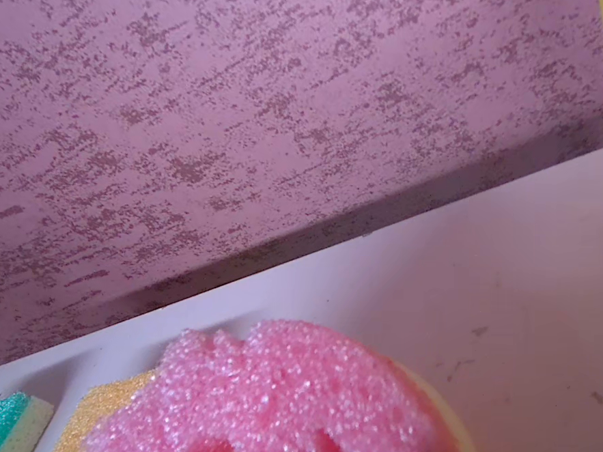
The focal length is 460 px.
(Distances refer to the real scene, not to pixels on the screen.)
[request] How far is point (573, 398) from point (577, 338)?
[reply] about 0.8 in
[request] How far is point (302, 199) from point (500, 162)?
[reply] about 6.3 in
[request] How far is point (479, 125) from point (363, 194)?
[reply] about 4.2 in
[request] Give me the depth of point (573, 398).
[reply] about 4.8 in
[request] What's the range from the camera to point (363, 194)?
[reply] about 14.6 in
